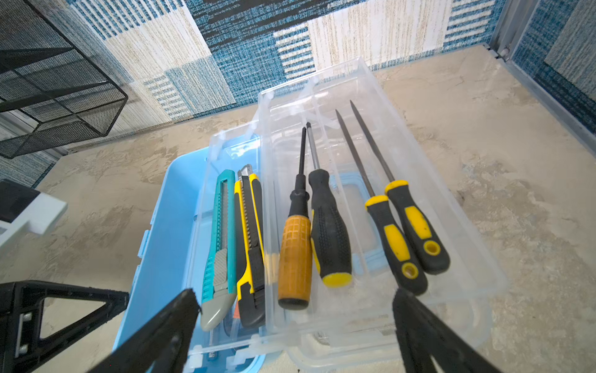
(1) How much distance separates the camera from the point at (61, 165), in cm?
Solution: 61.2
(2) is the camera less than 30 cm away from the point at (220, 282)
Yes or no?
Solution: Yes.
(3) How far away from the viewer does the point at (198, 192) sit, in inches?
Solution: 14.8
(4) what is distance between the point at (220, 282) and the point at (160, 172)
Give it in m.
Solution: 0.362
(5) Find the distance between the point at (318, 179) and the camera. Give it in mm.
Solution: 168
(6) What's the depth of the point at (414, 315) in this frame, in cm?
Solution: 7.9
